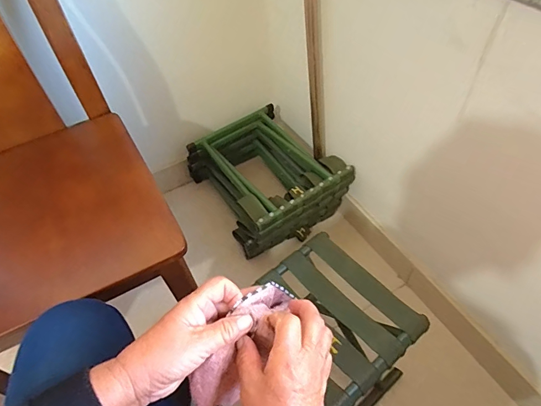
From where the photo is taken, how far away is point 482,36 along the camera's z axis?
21.41 inches

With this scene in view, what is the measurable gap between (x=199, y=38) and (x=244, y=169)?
0.419 metres

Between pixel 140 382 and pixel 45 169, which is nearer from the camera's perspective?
pixel 140 382

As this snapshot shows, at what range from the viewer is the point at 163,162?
1.178m

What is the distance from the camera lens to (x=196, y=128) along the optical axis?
3.869 ft

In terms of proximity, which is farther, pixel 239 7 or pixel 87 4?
pixel 239 7

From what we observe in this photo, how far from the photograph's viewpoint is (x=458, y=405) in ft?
2.618

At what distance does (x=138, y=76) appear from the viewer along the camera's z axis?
1.030 m

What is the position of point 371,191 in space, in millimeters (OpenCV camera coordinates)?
(270, -30, 1014)

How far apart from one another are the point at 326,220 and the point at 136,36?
72.5cm

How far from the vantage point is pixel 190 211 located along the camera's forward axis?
1.183 metres

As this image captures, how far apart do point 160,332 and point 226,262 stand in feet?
2.402

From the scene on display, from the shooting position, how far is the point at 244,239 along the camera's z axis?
99.7 centimetres

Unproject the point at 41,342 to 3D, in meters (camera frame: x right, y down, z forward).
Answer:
(-0.281, 0.170, 0.460)

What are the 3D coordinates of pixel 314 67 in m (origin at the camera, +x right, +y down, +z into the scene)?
(0.105, -0.323, 0.909)

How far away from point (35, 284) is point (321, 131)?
0.742 meters

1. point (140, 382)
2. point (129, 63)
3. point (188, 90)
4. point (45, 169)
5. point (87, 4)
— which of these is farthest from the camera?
point (188, 90)

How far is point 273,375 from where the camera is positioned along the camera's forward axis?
33.9cm

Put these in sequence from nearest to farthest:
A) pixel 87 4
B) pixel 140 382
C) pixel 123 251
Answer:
pixel 140 382
pixel 123 251
pixel 87 4

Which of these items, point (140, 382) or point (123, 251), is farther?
point (123, 251)

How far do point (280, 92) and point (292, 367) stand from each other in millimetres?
1013

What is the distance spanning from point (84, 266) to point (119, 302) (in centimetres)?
20.4

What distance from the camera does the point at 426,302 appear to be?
95.1cm
